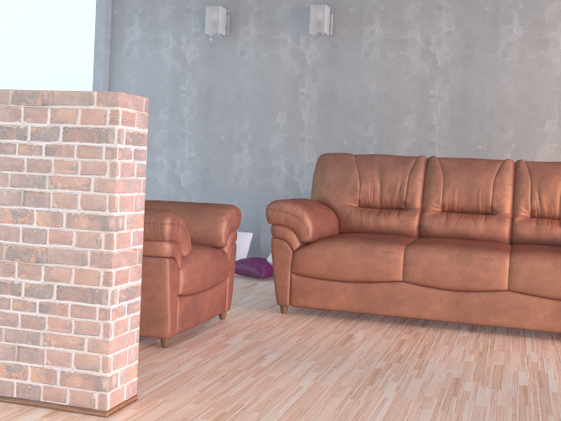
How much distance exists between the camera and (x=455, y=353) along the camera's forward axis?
3.53 metres

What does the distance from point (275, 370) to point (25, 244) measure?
1150 mm

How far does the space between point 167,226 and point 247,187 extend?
2927mm

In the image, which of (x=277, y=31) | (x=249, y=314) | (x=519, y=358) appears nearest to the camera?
(x=519, y=358)

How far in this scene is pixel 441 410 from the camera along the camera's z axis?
2.66m

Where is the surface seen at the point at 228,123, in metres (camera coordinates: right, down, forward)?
(-0.43, -0.73, 6.22)

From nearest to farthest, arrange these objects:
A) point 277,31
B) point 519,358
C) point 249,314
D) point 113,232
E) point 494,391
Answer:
1. point 113,232
2. point 494,391
3. point 519,358
4. point 249,314
5. point 277,31

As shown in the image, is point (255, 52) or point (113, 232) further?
point (255, 52)

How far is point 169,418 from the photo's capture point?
2.48m

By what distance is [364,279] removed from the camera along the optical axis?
413 cm

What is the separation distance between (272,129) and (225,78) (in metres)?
0.59

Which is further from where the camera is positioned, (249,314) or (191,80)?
(191,80)

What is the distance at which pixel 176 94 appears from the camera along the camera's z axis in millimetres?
6352

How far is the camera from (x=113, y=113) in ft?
7.97

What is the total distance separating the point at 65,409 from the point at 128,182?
0.78 m

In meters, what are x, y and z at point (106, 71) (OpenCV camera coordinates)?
(-1.51, -1.21, 6.50)

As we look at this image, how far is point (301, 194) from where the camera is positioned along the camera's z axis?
6047 millimetres

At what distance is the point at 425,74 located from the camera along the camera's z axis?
225 inches

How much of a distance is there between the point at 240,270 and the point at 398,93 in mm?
1831

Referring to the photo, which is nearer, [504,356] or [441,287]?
[504,356]

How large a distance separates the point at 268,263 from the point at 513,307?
220cm

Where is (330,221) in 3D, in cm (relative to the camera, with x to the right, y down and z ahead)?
(32, 7, 465)

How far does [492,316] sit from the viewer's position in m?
3.94
